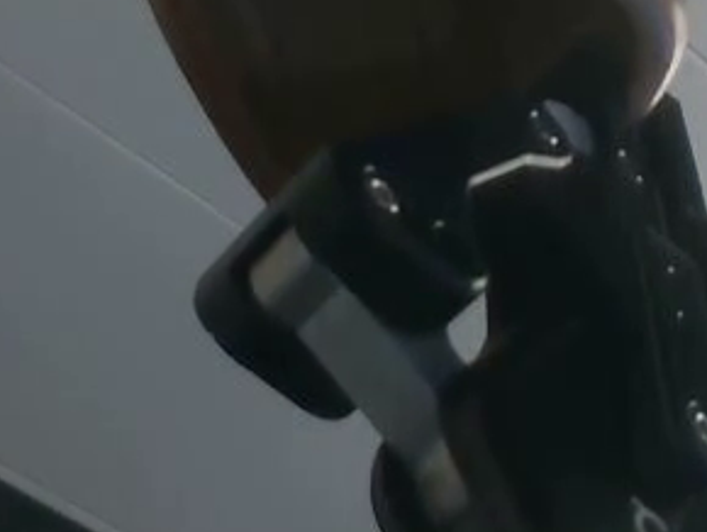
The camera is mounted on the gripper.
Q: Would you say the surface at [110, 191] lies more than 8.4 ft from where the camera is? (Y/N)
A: N
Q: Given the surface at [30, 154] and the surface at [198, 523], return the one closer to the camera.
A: The nearer one is the surface at [30, 154].
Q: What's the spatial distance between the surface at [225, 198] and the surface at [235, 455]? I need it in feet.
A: Around 1.0 ft.
